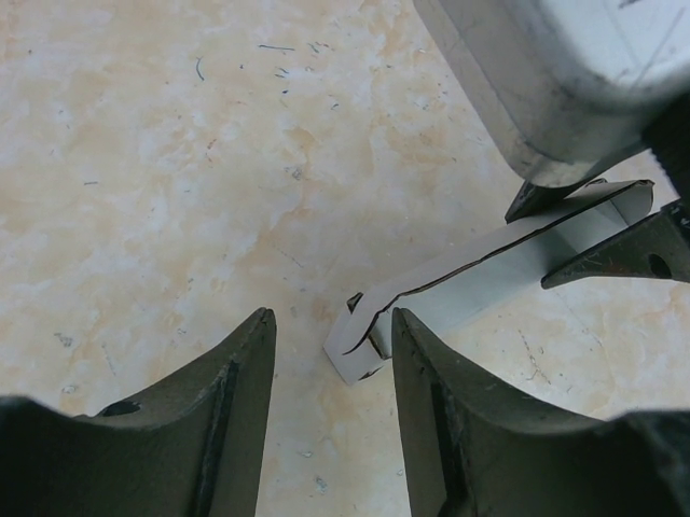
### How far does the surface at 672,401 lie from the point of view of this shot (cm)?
25.6 cm

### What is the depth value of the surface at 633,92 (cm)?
4.4 cm

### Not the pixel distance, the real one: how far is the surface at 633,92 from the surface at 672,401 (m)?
0.278 m

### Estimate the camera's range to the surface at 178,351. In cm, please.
23.4 cm

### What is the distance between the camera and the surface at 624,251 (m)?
0.140 m

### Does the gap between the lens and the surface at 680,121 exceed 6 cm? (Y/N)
N

